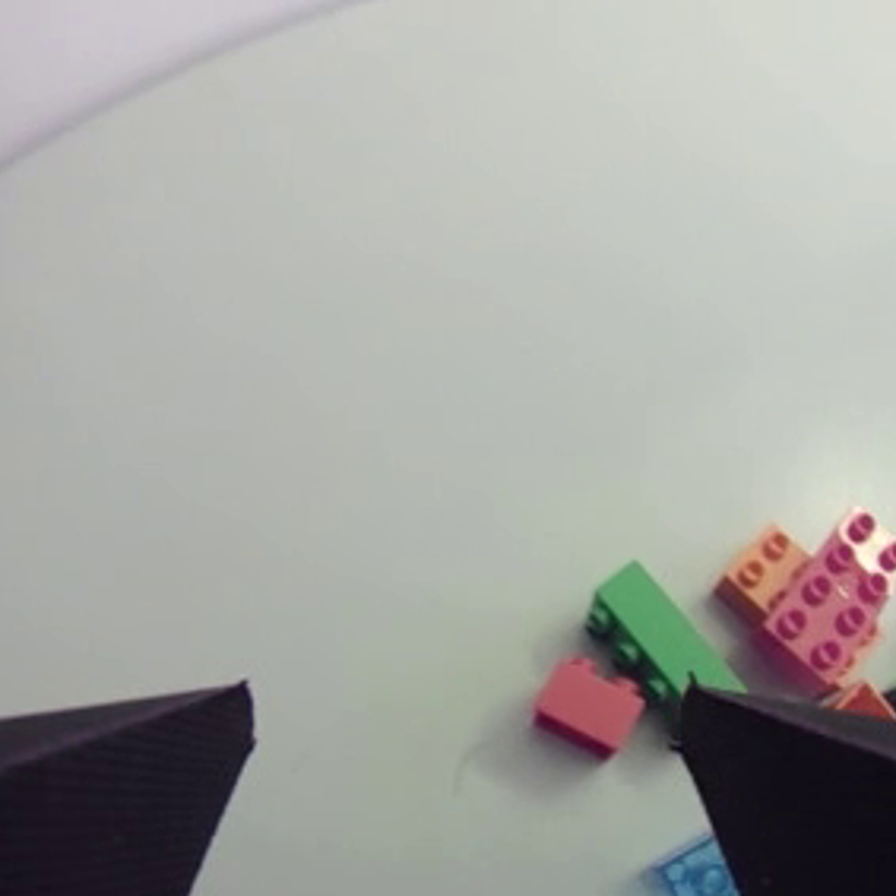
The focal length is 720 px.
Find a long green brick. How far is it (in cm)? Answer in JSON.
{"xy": [660, 650], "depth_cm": 22.9}
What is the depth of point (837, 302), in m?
0.325
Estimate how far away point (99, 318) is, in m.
0.360
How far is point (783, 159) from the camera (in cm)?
37.6
